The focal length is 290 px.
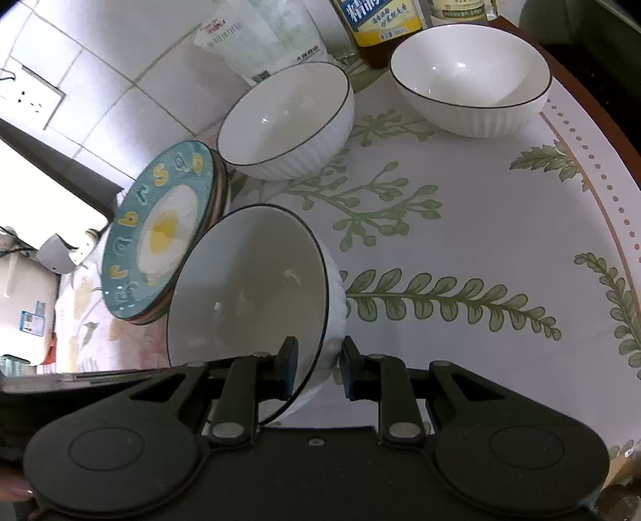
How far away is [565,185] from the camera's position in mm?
145

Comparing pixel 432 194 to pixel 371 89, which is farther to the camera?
pixel 371 89

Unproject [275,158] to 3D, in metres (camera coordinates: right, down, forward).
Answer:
(-0.026, -0.075, 0.177)

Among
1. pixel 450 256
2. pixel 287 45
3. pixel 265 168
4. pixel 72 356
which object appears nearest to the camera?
pixel 450 256

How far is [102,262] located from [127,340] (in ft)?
0.31

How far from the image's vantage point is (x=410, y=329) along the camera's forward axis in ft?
0.55

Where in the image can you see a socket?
(31,100)

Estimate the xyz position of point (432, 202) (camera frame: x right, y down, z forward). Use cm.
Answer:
(7.7, -5.0, 18.6)

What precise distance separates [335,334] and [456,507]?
8.3 cm

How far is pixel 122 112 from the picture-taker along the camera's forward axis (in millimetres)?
281

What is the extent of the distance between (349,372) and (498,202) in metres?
0.15

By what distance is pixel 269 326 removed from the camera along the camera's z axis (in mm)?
162

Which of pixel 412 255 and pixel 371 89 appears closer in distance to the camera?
pixel 412 255

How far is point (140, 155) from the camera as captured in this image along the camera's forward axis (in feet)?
1.16

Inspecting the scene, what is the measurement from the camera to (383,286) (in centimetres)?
18.4

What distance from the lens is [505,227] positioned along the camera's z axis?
160 millimetres

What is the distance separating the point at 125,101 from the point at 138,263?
0.21 metres

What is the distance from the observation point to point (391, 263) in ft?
0.61
